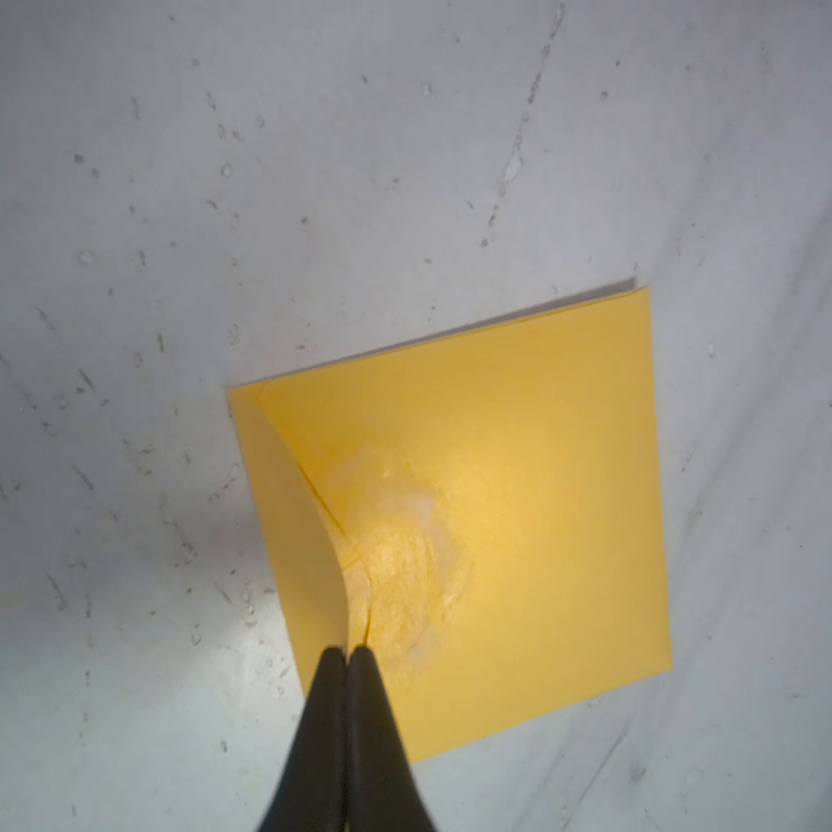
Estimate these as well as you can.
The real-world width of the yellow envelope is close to 11.1cm.
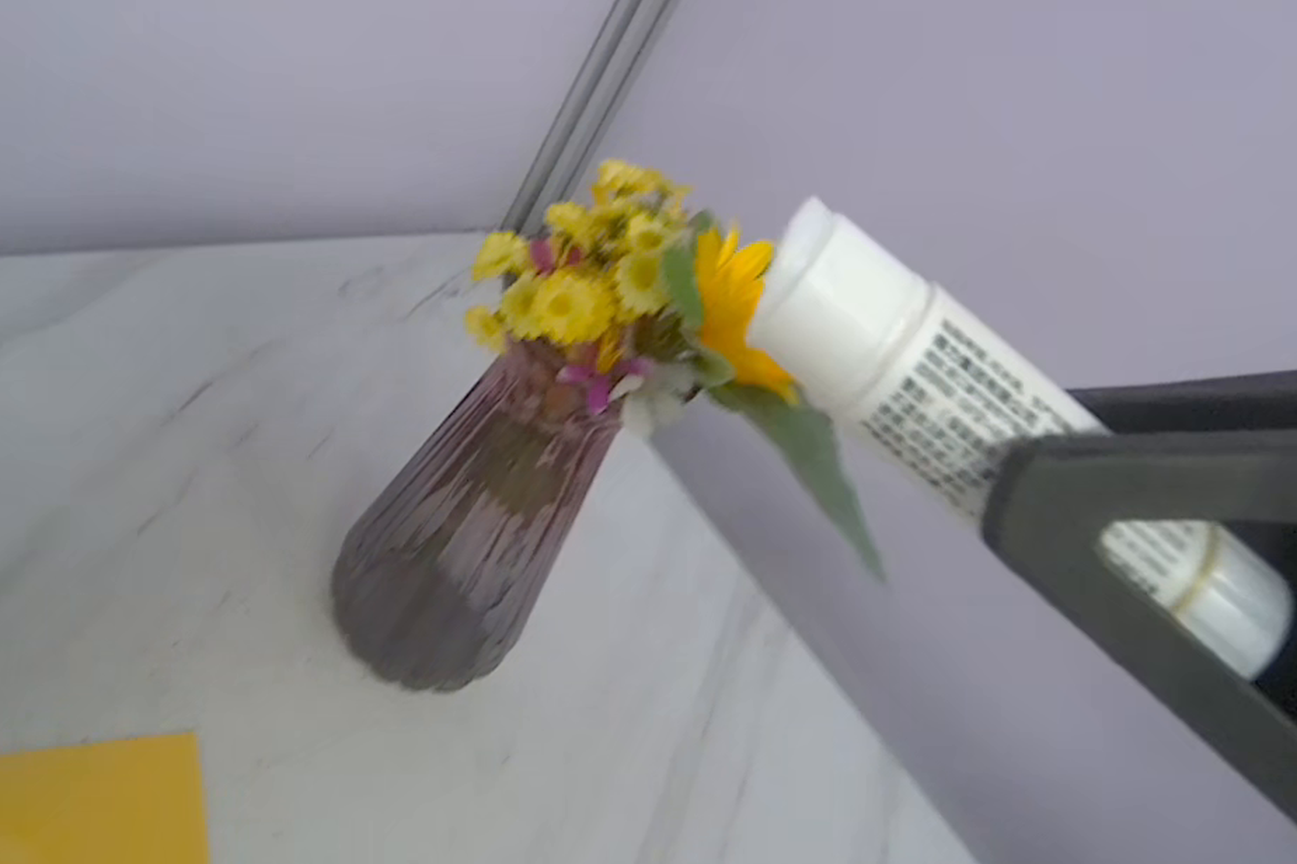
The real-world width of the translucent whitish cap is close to 2.2cm.
